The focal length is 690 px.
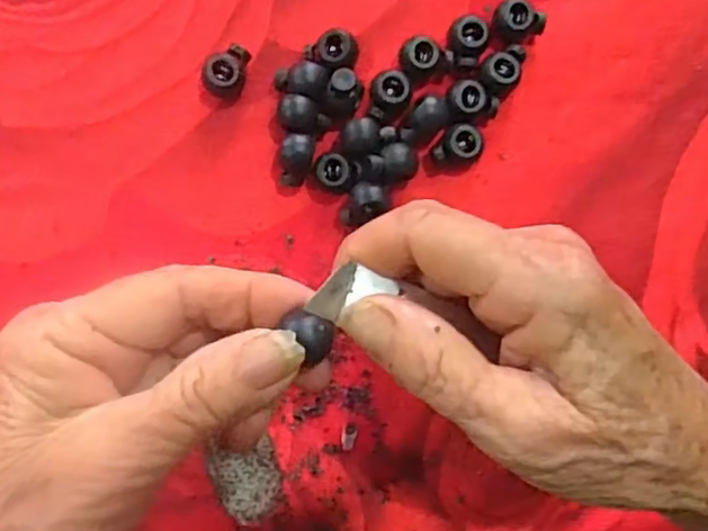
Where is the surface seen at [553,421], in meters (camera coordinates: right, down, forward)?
(0.049, 0.038, 0.168)

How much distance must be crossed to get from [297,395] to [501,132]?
12.6cm

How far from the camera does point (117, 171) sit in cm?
24.9

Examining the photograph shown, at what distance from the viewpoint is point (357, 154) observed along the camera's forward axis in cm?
24.7

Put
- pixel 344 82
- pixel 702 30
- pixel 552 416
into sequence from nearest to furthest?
1. pixel 552 416
2. pixel 344 82
3. pixel 702 30

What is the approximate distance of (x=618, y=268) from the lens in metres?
0.264

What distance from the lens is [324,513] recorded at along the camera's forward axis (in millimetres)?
251

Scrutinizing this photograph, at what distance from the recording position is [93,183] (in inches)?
9.76

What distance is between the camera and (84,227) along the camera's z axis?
0.248m

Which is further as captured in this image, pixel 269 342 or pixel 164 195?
pixel 164 195

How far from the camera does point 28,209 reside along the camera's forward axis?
0.804 feet

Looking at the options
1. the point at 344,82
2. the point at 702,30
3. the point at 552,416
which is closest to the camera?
the point at 552,416

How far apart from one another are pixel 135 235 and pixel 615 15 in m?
0.201

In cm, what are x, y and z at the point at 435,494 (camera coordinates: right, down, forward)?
(3.0, 8.4, 25.3)

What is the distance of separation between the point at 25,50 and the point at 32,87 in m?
0.013

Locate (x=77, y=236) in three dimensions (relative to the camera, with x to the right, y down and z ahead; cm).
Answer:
(-10.0, -1.0, 24.7)

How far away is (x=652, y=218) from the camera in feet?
0.872

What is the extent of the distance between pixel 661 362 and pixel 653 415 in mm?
14

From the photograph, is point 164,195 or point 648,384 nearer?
point 648,384

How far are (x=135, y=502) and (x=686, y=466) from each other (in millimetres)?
140

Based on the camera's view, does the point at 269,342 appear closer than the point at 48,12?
Yes

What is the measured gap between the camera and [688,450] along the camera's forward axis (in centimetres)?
17.5

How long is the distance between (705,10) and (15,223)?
27.4 centimetres
